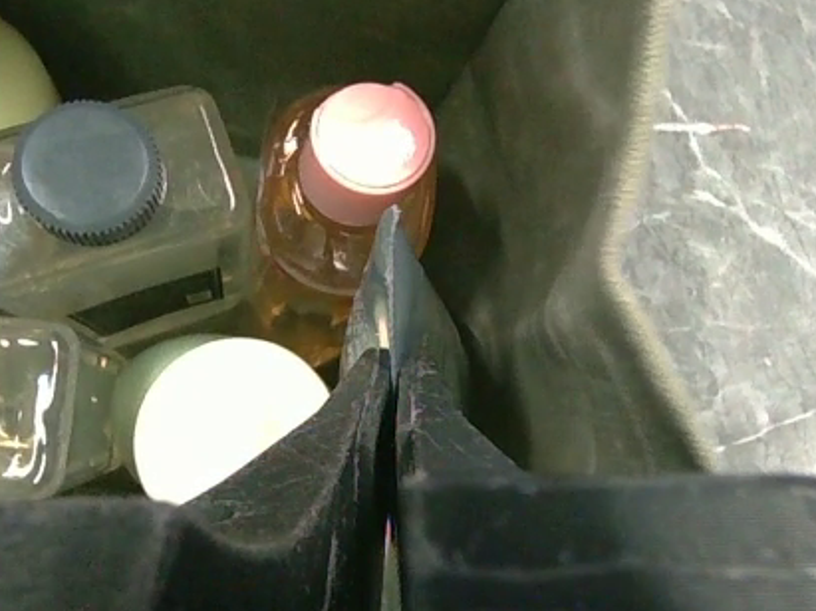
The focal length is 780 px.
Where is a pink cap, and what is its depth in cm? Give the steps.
Location: (372, 137)
Edges: (310, 202), (416, 96)
Span in pixels = √((416 − 310)² + (202 − 96)²) = 150 px
Actual span ≈ 3.7 cm
Distance = focal length × actual span / span in pixels = 780 × 3.7 / 150 = 19.2 cm
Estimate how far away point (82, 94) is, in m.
0.329
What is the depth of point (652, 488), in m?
0.035
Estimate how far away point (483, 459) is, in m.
0.091
